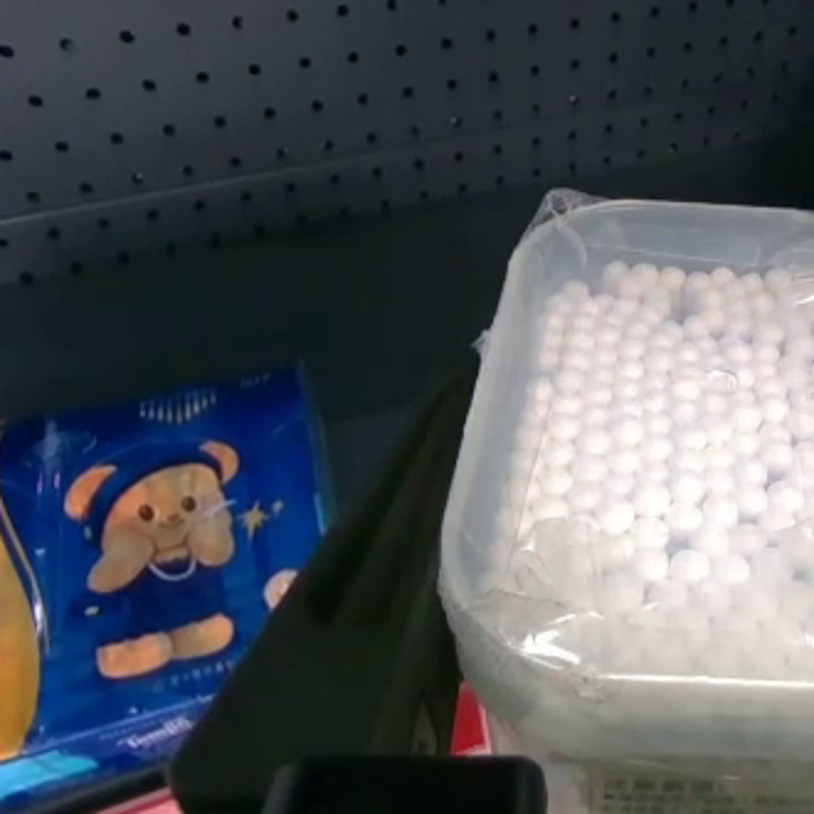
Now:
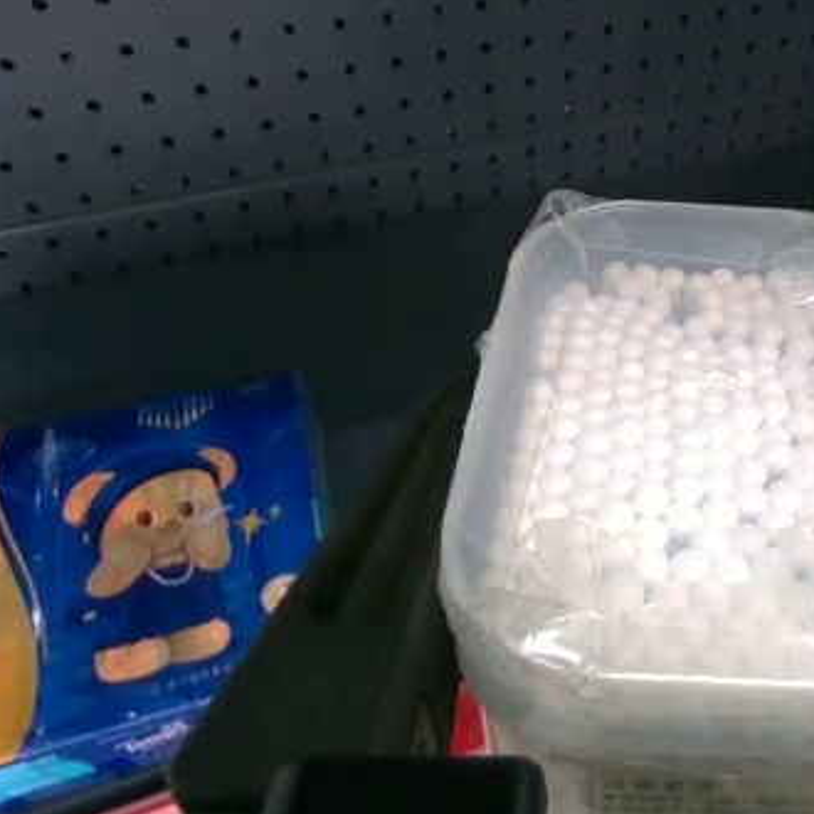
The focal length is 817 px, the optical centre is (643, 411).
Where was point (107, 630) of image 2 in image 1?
[109, 625]
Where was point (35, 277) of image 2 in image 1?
[36, 267]
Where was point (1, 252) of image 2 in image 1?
[2, 241]
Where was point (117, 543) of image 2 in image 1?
[118, 538]
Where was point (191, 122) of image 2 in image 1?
[192, 110]
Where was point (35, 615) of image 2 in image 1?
[37, 610]
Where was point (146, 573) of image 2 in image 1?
[148, 568]
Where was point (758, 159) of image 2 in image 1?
[764, 149]
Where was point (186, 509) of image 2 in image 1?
[188, 504]
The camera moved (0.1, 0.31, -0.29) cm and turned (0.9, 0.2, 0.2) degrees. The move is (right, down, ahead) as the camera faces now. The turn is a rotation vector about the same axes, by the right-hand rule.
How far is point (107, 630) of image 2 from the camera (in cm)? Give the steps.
In image 1: (109, 625)
Lens distortion: small
With the camera's turn undone = (109, 625) rotated by (-0.9, -0.2, -0.2) degrees = (103, 641)
Disparity in y = 641 - 630 = 11 px
Pixels from centre = 641 - 411 = 230 px
Depth = (focal length * move down - pixels from centre * move ahead) / disparity = (817 * 0.31 - 230 * (-0.29)) / 11 = (253.27 - (-66.7)) / 11 = 319.97 / 11 = 29.1 cm
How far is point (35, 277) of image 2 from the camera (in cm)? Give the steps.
In image 1: (36, 267)
Lens distortion: small
With the camera's turn undone = (36, 267) rotated by (-0.9, -0.2, -0.2) degrees = (33, 282)
Disparity in y = 282 - 277 = 5 px, too small to triangulate
Depth by eye: about 45.5 cm
